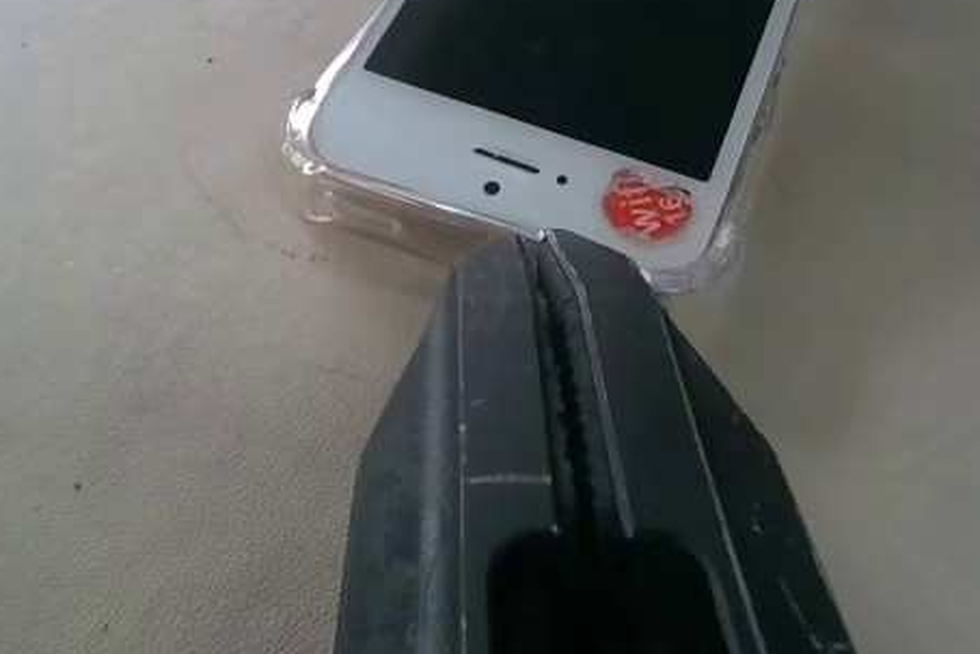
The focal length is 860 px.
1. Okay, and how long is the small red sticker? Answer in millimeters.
The estimated length of the small red sticker is 11 millimetres.
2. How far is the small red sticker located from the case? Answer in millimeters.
The actual distance between the small red sticker and the case is close to 42 millimetres.
